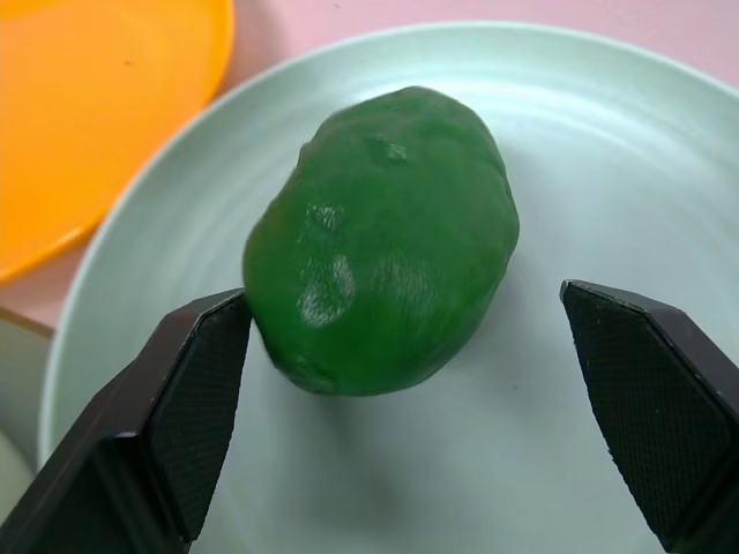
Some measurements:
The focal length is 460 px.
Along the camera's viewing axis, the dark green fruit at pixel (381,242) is 0.079 metres out.
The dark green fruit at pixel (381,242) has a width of 0.047 metres.
